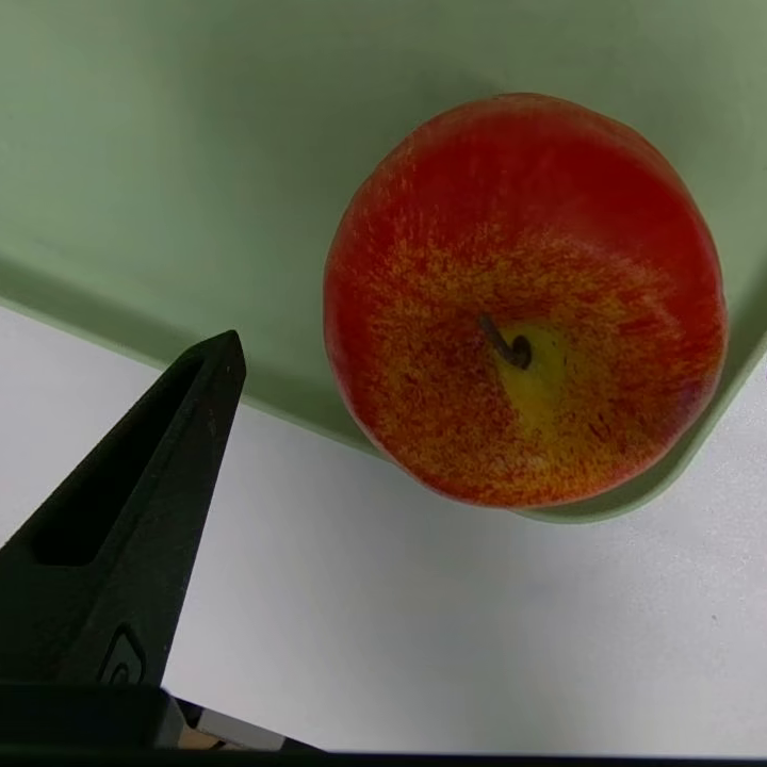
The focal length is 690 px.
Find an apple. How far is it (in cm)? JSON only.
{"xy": [526, 312], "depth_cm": 11.5}
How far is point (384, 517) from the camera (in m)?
0.218
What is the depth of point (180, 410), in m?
0.095
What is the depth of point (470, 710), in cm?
25.1
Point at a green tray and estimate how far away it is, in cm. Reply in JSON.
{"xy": [100, 156], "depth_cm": 17.5}
